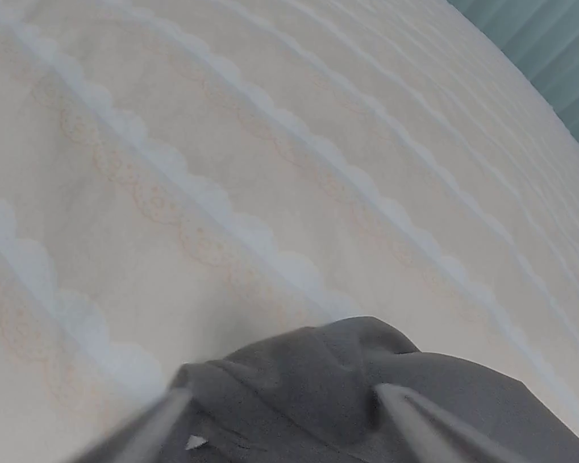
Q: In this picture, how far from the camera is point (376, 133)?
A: 8.0 in
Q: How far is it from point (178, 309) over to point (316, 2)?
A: 13.4 in
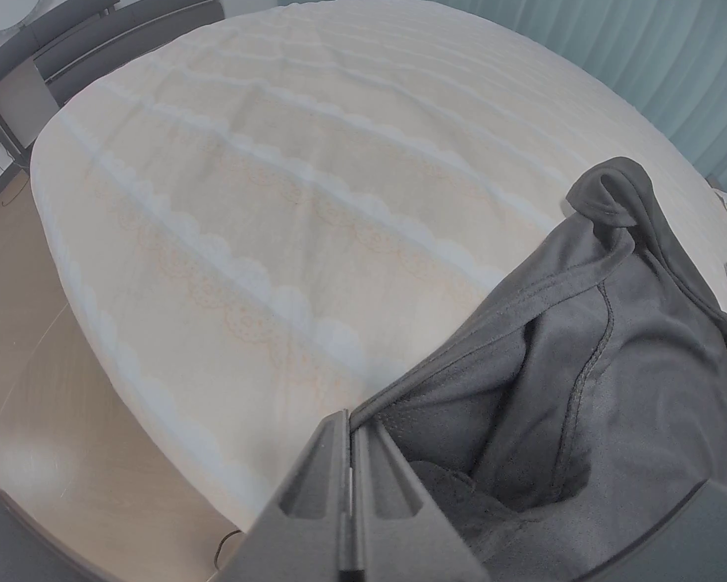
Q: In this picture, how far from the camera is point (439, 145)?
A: 7.1 in
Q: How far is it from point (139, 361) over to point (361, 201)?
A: 5.8 in
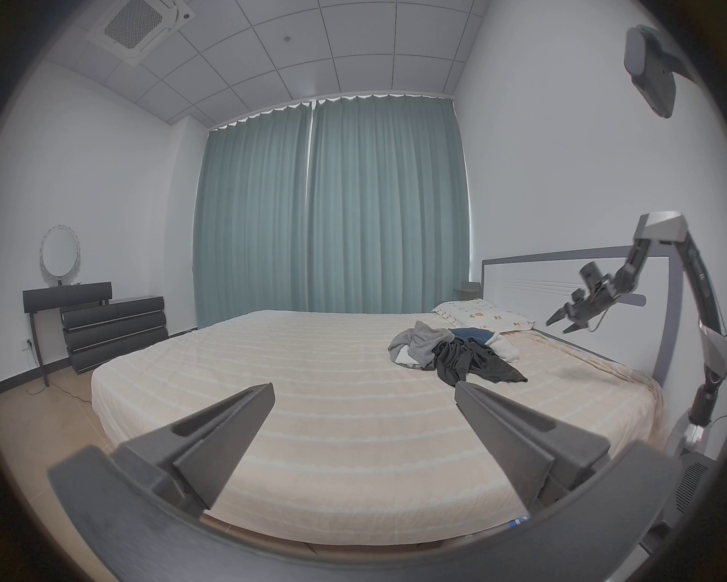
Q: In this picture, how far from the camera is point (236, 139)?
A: 76.0 in
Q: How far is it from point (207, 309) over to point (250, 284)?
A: 32.1 in
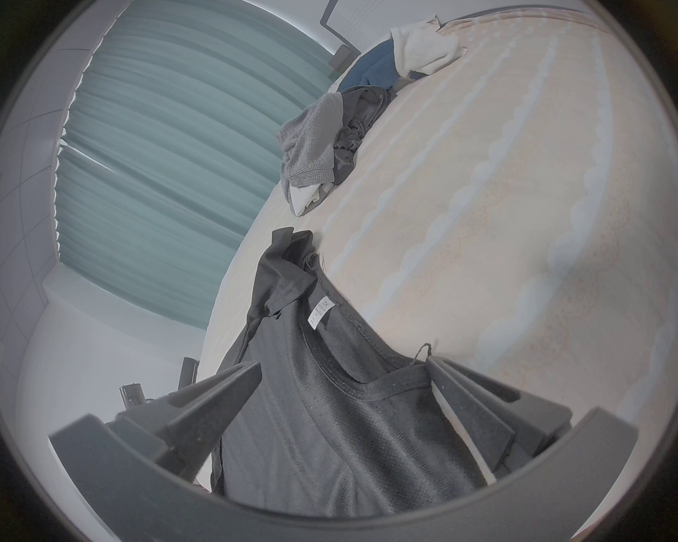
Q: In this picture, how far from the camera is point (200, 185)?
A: 47.1 in
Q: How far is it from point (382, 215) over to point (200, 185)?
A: 66.6 in
